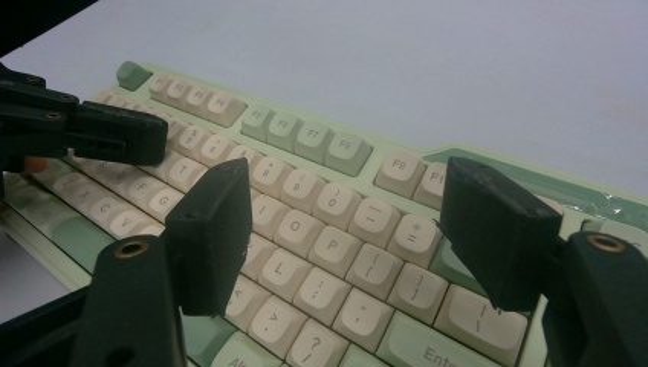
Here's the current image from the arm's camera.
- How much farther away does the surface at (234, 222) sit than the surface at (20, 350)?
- 2.5 centimeters
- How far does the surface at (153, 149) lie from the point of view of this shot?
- 17.5 centimeters
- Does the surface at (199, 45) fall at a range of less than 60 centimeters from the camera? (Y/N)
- Y
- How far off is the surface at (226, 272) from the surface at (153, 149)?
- 12.7 centimeters
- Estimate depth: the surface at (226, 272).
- 7.6 centimeters
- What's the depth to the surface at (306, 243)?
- 14.3 centimeters
